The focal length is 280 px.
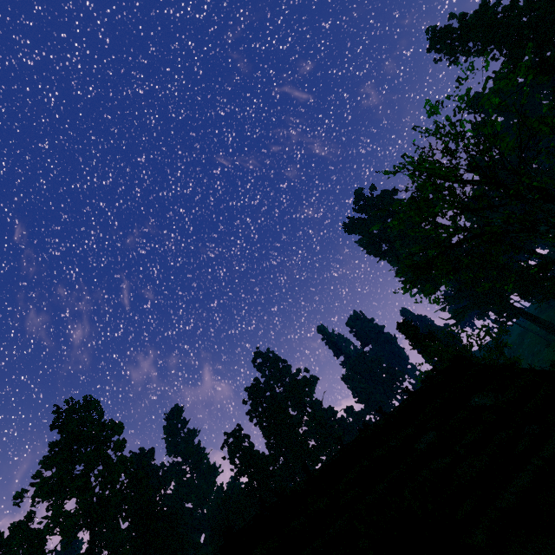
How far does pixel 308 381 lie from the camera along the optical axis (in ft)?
225

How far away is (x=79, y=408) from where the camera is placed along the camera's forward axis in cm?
5844

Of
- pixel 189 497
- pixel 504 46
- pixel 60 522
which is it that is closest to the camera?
pixel 60 522

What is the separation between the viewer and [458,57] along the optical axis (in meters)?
58.1

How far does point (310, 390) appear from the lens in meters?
72.9

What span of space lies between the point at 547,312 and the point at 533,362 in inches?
663

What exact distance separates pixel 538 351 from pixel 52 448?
110 m

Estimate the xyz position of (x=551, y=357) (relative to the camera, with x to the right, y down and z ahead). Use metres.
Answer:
(60.33, 17.69, 61.19)

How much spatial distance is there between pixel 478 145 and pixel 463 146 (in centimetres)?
562

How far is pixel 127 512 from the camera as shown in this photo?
53.2m

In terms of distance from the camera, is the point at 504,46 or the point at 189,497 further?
the point at 189,497

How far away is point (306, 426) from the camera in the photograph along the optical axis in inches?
2945

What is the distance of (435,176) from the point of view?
15594 millimetres

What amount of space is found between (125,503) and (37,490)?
1555cm

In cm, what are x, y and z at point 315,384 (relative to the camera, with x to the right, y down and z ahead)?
(1056, 2998, 7769)

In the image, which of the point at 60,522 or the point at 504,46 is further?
the point at 504,46

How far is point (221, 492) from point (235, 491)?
5.73 metres

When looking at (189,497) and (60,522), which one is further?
(189,497)

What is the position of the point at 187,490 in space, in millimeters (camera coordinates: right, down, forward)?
(-25673, 60896, 79375)

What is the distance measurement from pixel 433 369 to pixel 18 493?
205 ft

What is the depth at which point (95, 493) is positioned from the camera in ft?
140

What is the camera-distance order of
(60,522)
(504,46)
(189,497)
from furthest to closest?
1. (189,497)
2. (504,46)
3. (60,522)

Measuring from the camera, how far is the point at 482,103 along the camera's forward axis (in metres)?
15.0
